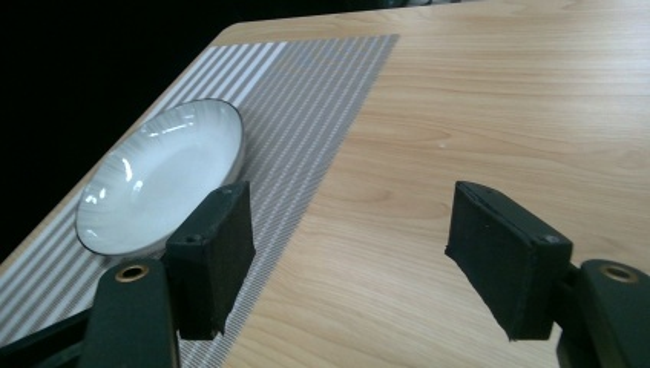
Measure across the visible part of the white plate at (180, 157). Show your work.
Real span ≈ 17.9 cm
Opposite edges: (86, 245), (234, 107)
Span in the image = √((234 − 86)² + (245 − 107)²) = 202 px
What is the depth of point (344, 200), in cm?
24.9
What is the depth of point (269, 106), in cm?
35.6
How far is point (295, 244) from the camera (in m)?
0.241
